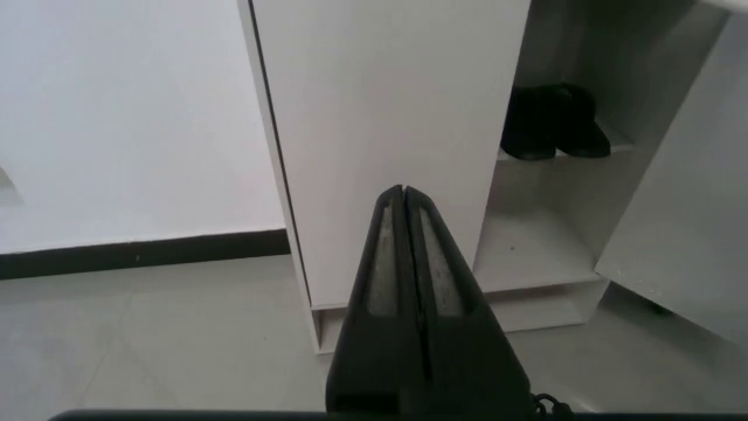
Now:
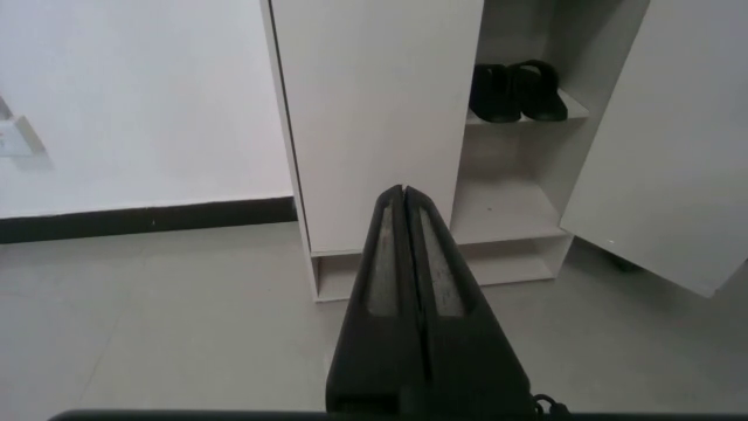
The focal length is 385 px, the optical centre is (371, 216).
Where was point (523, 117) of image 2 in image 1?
[558, 153]
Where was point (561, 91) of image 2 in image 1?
[599, 121]
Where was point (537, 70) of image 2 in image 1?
[570, 95]
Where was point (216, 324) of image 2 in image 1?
[204, 381]
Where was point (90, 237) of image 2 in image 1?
[69, 274]
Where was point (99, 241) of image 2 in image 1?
[79, 278]
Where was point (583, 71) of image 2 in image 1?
[628, 98]
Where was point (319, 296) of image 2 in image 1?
[321, 348]
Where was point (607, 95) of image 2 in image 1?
[660, 128]
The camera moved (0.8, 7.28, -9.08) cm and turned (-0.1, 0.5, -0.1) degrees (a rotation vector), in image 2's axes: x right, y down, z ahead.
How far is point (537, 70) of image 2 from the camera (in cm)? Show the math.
Match in image 1: (570, 95)
Lens distortion: small
With the camera's turn undone = (570, 95) rotated by (0.1, -0.5, 0.1) degrees = (566, 95)
Shift in x = 566 - 537 = 29 px
Pixels from centre = 566 - 371 = 195 px
Depth = (focal length × move right - pixels from centre × move ahead) / shift = (385 × 0.8 - 195 × (-9.08)) / 29 = (308 - (-1770.6)) / 29 = 2078.6 / 29 = 71.7 cm
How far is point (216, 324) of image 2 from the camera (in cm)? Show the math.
Match in image 1: (204, 381)
Lens distortion: small
With the camera's turn undone = (204, 381) rotated by (0.1, -0.5, 0.1) degrees = (200, 381)
Shift in y = 381 - 324 = 57 px
Pixels from centre = 381 - 216 = 165 px
Depth = (focal length × move down - pixels from centre × move ahead) / shift = (385 × 7.28 - 165 × (-9.08)) / 57 = (2802.8 - (-1498.2)) / 57 = 4301 / 57 = 75.5 cm
